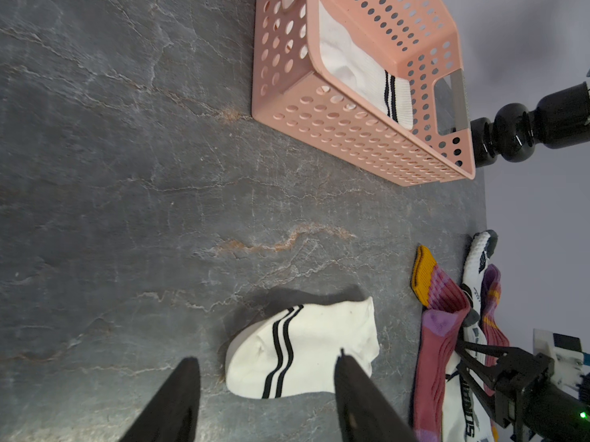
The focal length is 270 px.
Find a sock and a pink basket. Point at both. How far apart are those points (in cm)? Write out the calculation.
Sock: pixel (284, 354), depth: about 21.6 cm
Pink basket: pixel (305, 104), depth: about 20.2 cm
Difference across the image: about 18.2 cm
Depth difference = 21.6 - 20.2 = 1.4 cm
Straight-line distance = sqrt(difference across the image^2 + depth difference^2) = sqrt(18.2^2 + 1.4^2) = 18.3 cm
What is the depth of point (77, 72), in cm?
15.8
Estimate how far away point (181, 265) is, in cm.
18.3
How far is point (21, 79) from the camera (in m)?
0.142
